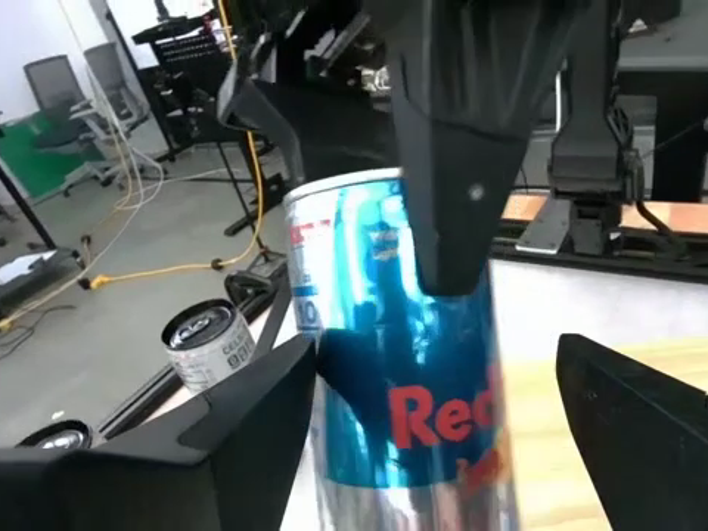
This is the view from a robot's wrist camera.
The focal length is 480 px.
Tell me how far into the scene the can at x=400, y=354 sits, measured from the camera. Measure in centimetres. 10.6
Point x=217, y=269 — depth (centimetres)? 277.2
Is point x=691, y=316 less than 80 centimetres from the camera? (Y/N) Y.
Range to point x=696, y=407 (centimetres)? 6.5
